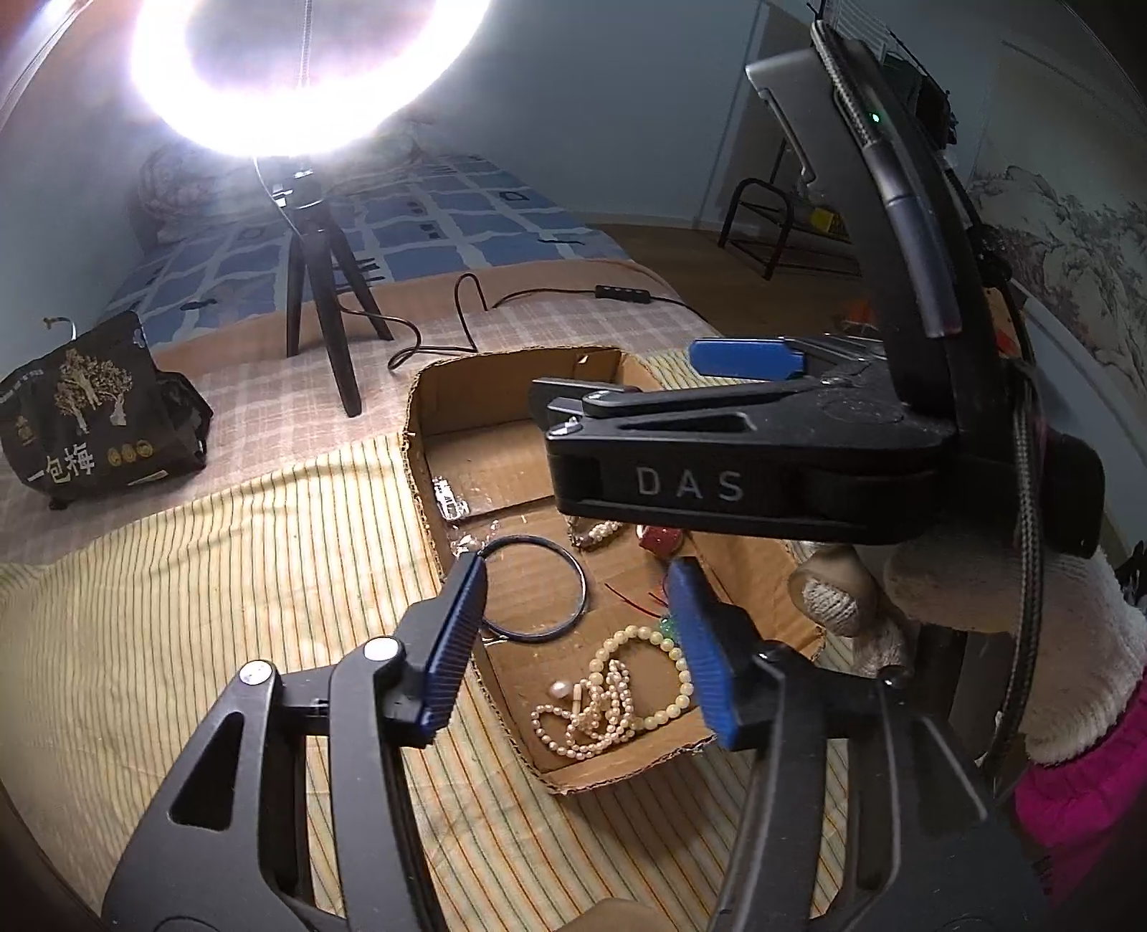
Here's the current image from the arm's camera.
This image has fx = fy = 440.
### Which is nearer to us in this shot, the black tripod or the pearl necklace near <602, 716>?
When the black tripod and the pearl necklace near <602, 716> are compared by distance to the camera, the closer is the pearl necklace.

